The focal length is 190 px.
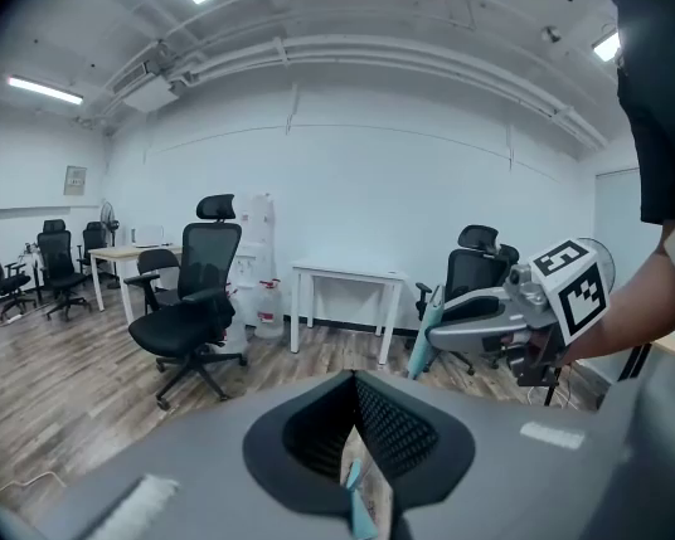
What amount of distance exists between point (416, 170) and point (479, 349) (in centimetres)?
195.0

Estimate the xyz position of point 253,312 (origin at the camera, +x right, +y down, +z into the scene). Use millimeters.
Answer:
(-833, 416, 1780)

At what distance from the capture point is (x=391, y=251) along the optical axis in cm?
182.7

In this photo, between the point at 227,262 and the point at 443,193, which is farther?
the point at 443,193

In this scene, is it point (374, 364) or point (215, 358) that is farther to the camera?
point (374, 364)

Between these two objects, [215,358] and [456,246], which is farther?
[456,246]

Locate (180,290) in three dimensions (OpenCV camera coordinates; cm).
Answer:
(-109.8, 12.5, 112.4)

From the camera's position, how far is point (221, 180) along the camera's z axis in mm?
1924

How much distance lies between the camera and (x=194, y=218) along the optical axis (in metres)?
2.040

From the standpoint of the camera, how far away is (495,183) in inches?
61.48

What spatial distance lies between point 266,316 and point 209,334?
78.0cm

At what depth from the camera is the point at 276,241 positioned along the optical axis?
6.422ft

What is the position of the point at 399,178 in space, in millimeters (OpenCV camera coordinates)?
(593, -900, 1701)

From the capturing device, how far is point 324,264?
4.681 feet

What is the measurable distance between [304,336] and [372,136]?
2.090 meters

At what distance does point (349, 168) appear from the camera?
5.734ft

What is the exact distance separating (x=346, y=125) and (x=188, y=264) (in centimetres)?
188.5

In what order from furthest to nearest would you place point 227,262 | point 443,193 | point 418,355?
1. point 443,193
2. point 227,262
3. point 418,355

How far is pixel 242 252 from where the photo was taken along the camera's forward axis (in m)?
1.725

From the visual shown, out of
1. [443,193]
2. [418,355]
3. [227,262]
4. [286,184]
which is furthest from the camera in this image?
[286,184]

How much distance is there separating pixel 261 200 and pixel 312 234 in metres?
0.606

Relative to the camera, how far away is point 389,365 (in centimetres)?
141.3

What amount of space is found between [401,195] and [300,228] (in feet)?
3.428
